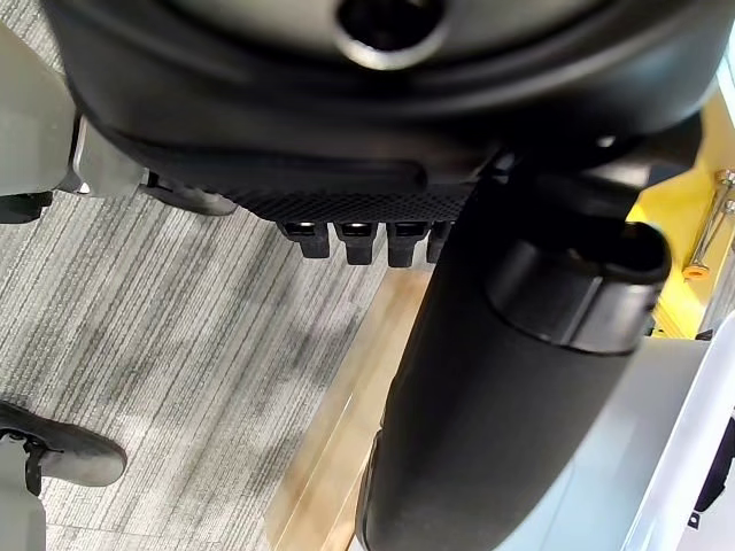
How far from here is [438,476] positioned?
3.59 inches

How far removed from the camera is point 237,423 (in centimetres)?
55.1

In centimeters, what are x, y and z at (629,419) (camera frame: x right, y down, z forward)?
(19.9, 10.4, 28.9)

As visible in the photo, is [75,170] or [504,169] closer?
[504,169]

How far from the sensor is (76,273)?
0.449 m

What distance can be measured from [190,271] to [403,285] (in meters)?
0.324

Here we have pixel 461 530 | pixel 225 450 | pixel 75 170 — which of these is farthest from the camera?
pixel 225 450

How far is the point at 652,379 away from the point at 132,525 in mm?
680

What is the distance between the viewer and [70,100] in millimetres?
251

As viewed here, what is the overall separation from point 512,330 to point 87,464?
624mm

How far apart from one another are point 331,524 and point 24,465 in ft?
1.251

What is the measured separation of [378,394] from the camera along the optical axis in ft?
1.723

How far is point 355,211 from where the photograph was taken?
0.332 feet

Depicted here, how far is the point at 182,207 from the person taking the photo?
18.92 inches

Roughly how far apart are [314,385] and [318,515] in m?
0.189

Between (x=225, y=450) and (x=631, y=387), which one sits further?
(x=225, y=450)

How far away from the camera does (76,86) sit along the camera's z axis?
0.168 feet

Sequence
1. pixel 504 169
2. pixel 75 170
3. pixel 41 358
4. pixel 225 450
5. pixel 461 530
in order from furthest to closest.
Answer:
pixel 225 450
pixel 41 358
pixel 75 170
pixel 461 530
pixel 504 169

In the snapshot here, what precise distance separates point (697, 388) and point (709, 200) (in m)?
0.826

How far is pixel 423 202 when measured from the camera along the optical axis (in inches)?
3.62

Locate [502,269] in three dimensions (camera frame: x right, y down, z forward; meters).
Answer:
(0.021, -0.004, 0.064)

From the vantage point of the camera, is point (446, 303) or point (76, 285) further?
point (76, 285)

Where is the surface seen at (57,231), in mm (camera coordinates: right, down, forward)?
(-407, -75, 434)
